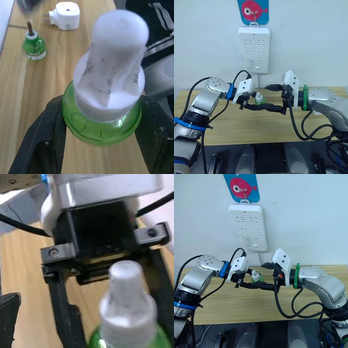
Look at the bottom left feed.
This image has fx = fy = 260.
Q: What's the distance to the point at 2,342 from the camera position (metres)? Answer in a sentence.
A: The estimated depth of the point at 2,342 from the camera is 0.082 m.
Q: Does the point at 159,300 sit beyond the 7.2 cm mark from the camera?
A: yes
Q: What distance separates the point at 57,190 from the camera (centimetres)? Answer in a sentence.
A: The point at 57,190 is at a depth of 11.6 cm.
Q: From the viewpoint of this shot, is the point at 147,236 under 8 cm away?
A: no
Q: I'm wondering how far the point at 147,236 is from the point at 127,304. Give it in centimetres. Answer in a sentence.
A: The Euclidean distance from the point at 127,304 to the point at 147,236 measures 5.3 cm.
